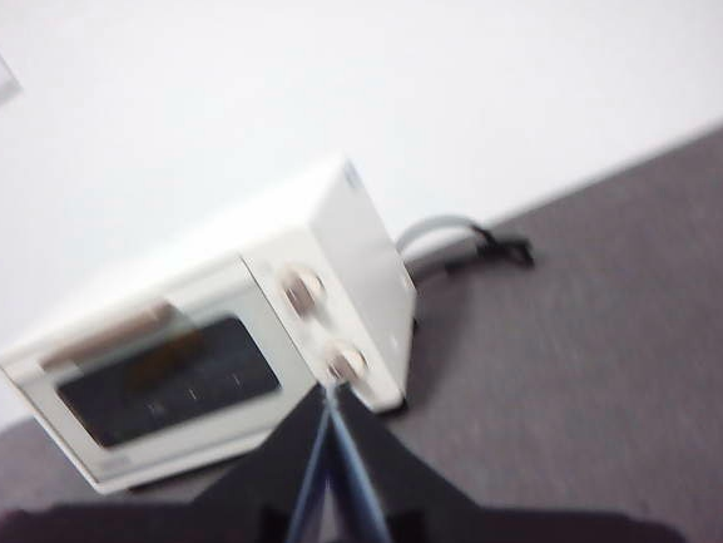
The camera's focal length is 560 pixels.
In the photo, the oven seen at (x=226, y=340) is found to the left of the gripper.
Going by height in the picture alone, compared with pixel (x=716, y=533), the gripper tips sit higher.
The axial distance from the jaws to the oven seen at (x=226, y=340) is 33.9 centimeters.
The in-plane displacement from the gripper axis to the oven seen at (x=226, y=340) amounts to 9.5 centimeters to the left and 15.1 centimeters down.
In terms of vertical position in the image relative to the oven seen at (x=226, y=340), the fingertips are further down.
